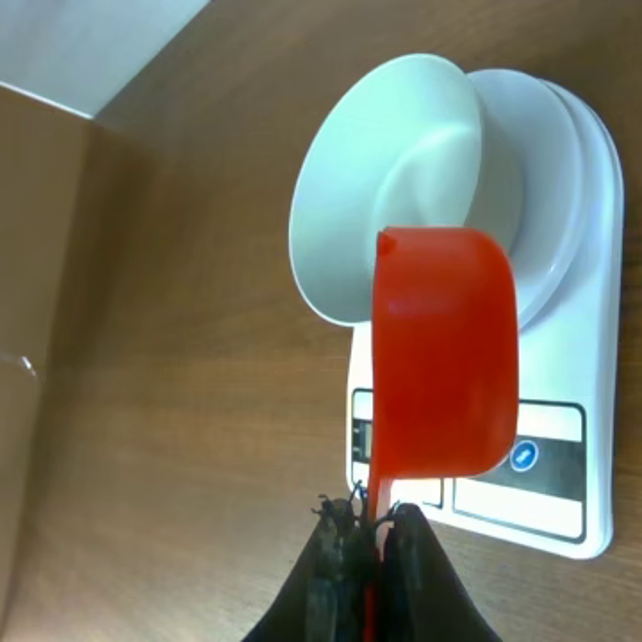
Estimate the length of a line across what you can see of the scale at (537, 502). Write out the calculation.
Physical size ≈ 19.9 cm
Edge pixels: (496, 538), (579, 99)
Size in pixels = sqrt((579 - 496)^2 + (538 - 99)^2) = 447 px
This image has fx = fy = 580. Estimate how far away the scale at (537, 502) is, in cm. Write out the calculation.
Distance from the camera = focal length * physical size / size in pixels = 580 * 19.9 / 447 = 25.8 cm
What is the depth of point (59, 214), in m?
0.921
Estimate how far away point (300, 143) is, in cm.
46.7
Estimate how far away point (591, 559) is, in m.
0.240
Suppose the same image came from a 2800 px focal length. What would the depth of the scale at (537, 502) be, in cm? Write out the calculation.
Distance from the camera = focal length * physical size / size in pixels = 2800 * 19.9 / 447 = 124.7 cm
